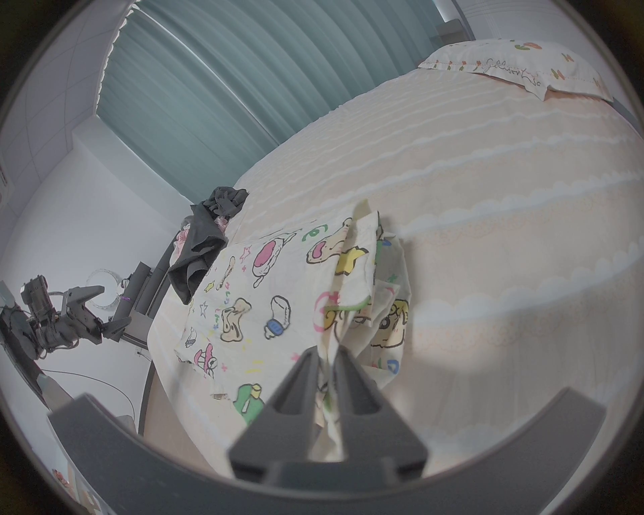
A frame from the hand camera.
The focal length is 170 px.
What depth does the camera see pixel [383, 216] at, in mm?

167 millimetres, roughly.

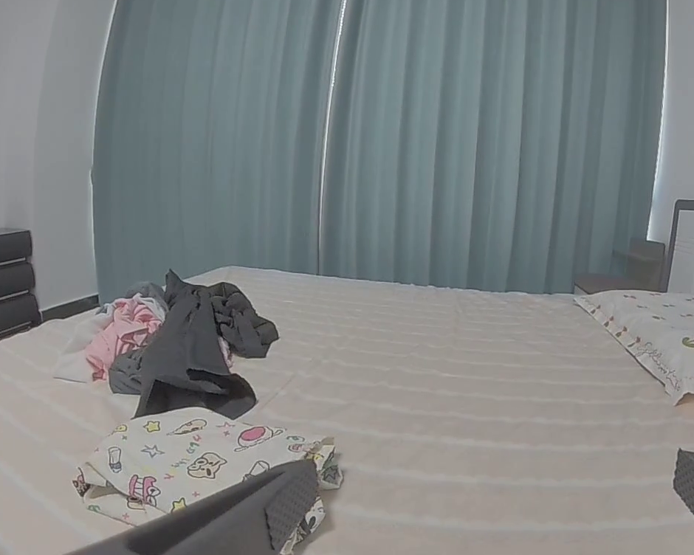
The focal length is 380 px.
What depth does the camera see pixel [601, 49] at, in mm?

1385 millimetres, roughly.

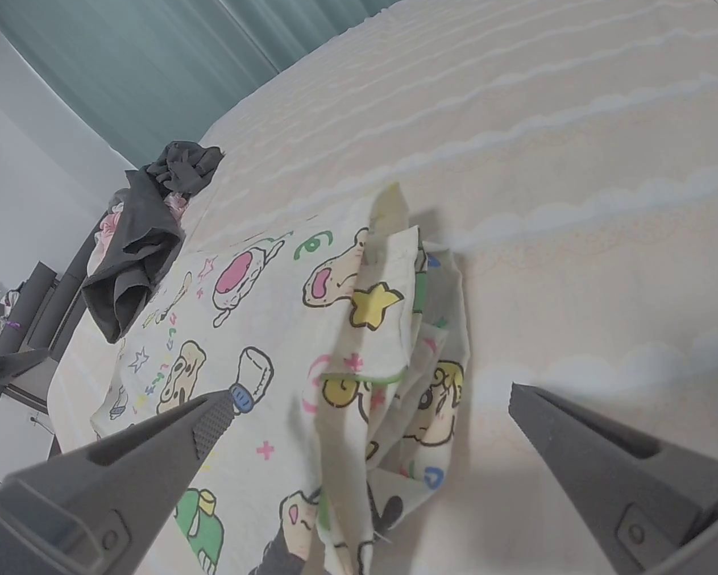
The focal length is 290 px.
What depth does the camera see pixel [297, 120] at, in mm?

433 millimetres, roughly.

